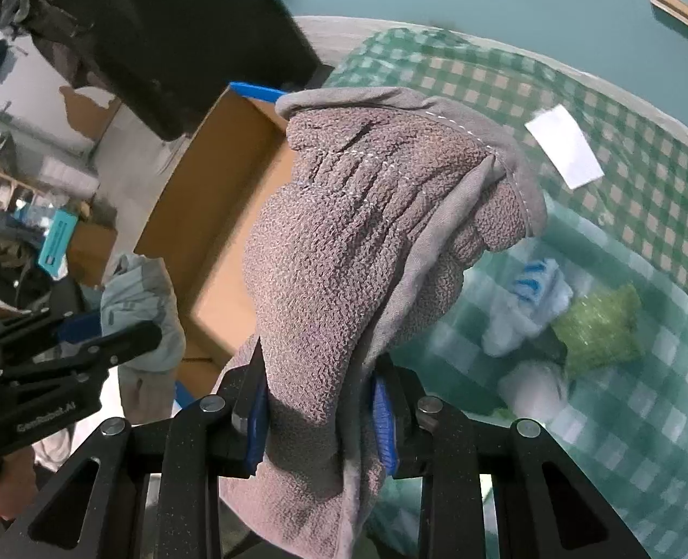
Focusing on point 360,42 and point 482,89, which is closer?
point 482,89

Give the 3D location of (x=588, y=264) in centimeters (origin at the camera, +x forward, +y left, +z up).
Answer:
(26.3, -24.0, 1.0)

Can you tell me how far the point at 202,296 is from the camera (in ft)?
1.33

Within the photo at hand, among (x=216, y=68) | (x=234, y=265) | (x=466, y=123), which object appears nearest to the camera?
(x=466, y=123)

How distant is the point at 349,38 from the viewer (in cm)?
87.3

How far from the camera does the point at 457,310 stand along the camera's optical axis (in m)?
0.30

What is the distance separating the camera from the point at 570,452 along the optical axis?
23.7cm

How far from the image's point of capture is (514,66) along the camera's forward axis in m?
0.61

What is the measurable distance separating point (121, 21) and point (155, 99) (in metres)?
0.30

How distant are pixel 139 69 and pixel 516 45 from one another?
0.94 m

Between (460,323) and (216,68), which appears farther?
(216,68)

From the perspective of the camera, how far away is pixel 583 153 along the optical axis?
0.55m

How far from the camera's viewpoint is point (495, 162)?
0.291ft

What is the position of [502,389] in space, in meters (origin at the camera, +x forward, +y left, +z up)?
(0.266, -0.143, -0.101)

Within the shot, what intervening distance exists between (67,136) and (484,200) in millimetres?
2965

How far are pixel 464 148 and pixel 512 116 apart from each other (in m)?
0.73

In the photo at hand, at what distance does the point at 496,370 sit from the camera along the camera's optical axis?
0.922ft

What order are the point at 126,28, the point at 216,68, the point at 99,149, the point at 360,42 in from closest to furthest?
the point at 126,28, the point at 216,68, the point at 360,42, the point at 99,149

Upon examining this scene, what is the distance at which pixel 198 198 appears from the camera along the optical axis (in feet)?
1.20

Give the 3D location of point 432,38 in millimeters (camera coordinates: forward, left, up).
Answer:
(683, -246, 621)

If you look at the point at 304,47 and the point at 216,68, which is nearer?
the point at 216,68

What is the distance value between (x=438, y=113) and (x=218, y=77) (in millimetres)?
964

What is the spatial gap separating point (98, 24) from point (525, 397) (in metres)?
0.98
